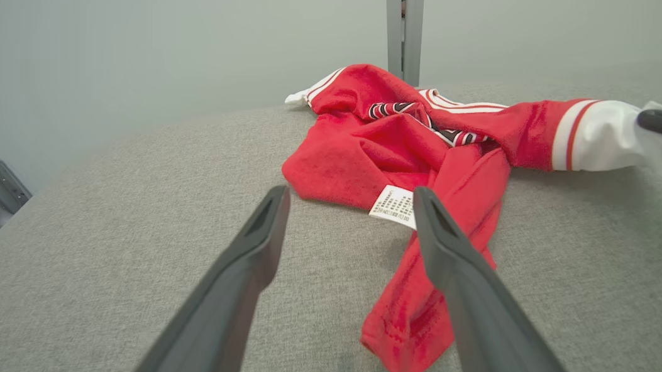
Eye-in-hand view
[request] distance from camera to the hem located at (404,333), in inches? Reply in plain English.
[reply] The depth of the hem located at (404,333) is 5.1 inches.
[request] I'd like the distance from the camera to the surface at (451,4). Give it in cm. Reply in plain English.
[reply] The surface at (451,4) lies at roughly 61.9 centimeters from the camera.
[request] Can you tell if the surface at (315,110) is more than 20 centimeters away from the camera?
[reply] yes
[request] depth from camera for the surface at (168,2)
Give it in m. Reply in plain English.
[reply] The surface at (168,2) sits 0.580 meters from the camera.
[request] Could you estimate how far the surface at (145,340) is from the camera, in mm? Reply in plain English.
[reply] Relative to the camera, the surface at (145,340) sits at a depth of 182 millimeters.
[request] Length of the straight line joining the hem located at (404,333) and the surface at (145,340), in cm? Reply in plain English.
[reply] The distance from the hem located at (404,333) to the surface at (145,340) is 15.3 centimeters.
